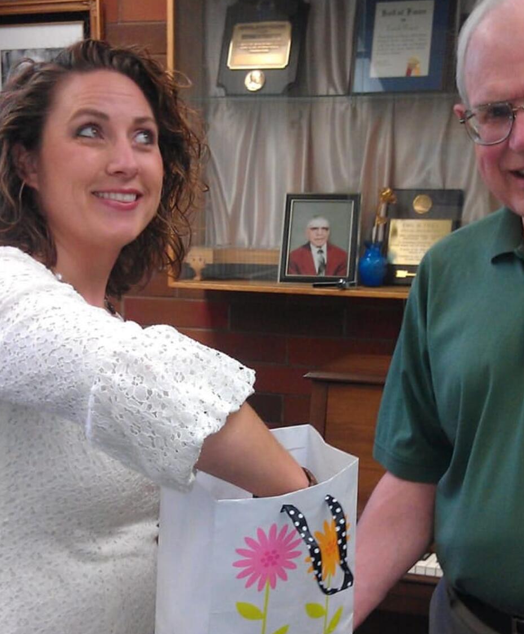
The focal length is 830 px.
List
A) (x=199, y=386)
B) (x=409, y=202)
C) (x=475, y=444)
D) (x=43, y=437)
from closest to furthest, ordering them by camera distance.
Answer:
1. (x=199, y=386)
2. (x=43, y=437)
3. (x=475, y=444)
4. (x=409, y=202)

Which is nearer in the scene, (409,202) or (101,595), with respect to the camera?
(101,595)

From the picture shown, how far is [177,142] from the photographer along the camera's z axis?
144 centimetres

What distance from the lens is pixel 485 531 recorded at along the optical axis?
1.18 m

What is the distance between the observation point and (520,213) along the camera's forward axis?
3.92 ft

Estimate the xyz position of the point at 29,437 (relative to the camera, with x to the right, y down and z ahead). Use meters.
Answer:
(-0.28, 0.14, 1.00)

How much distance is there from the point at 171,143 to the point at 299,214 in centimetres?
99

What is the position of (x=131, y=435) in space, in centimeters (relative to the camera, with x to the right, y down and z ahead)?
(-12, 11, 78)

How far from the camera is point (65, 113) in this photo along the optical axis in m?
1.19

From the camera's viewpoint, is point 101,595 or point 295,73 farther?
point 295,73

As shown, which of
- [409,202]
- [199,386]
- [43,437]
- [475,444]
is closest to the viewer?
[199,386]

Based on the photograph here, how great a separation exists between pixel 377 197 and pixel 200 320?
69 cm

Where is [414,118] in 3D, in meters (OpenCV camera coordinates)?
(0.43, -0.56, 2.30)

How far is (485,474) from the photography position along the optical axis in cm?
118

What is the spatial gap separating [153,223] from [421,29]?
1126mm

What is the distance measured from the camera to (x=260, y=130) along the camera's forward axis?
7.97 feet

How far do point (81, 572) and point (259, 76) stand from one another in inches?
66.5

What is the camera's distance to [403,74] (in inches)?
89.3

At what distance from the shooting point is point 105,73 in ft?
4.09

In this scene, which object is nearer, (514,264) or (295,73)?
(514,264)

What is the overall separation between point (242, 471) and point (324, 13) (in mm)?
1777

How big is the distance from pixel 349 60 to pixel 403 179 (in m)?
0.37

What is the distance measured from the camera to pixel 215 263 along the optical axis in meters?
2.46
